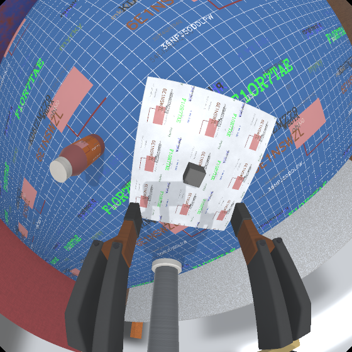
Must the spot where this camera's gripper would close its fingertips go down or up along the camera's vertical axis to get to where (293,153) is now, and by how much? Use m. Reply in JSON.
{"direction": "up", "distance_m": 0.078}

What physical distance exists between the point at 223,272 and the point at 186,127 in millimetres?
630

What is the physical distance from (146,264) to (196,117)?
1.403ft

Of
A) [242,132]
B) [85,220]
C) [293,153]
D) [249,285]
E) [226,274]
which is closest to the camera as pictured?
[242,132]

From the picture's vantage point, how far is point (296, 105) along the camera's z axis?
19.5cm

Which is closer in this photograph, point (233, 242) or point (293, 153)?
point (293, 153)

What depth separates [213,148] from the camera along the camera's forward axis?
0.719ft

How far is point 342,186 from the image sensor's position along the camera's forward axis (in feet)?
1.17

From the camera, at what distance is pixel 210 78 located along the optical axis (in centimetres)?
18.8

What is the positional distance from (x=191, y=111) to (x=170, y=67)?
2.99 inches

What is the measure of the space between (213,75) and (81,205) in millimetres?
365

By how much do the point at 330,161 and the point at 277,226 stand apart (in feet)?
1.25

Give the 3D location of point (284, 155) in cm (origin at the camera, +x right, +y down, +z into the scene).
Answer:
(20.8, -4.1, 24.1)

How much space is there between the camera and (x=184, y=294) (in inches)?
22.76

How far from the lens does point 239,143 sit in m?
0.21

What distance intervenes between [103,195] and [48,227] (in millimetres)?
306

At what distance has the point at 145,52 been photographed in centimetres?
16.9

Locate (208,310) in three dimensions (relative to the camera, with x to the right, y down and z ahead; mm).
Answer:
(133, 551, 445)

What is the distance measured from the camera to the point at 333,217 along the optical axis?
1.102 feet

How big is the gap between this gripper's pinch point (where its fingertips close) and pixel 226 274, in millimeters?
597

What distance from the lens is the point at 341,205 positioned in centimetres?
32.6

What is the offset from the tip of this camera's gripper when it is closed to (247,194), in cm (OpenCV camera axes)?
(13.4, 0.4, 15.3)

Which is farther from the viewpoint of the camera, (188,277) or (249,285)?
(188,277)

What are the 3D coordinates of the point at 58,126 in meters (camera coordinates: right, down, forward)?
(-0.220, -0.093, 0.217)

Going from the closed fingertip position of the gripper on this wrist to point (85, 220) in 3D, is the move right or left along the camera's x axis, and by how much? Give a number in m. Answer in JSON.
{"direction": "left", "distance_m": 0.240}

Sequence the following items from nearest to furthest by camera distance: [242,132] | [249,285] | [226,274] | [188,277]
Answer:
[242,132]
[249,285]
[226,274]
[188,277]
